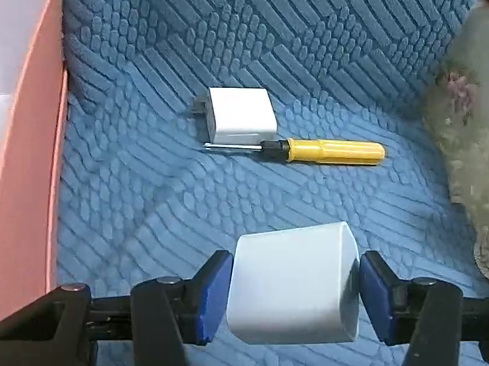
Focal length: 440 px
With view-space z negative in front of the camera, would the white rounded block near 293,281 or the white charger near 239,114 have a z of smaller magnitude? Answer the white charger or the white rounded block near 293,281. the white rounded block
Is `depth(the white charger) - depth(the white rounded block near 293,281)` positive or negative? positive
